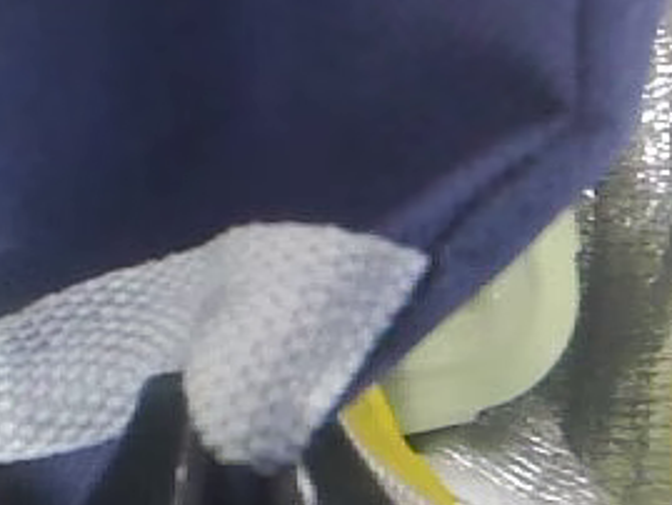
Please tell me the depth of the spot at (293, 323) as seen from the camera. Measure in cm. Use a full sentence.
From the lens, the spot at (293, 323) is about 10.7 cm away.
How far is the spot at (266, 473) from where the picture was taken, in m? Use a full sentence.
The spot at (266, 473) sits 0.099 m from the camera.
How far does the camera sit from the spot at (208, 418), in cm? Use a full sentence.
From where the picture was taken, the spot at (208, 418) is about 10.3 cm away.
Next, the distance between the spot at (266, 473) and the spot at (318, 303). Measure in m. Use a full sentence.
Between the spot at (266, 473) and the spot at (318, 303), the distance is 0.016 m.
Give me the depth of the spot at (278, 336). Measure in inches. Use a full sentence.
The spot at (278, 336) appears at a camera distance of 4.2 in.
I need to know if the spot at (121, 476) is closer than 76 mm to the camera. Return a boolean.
false
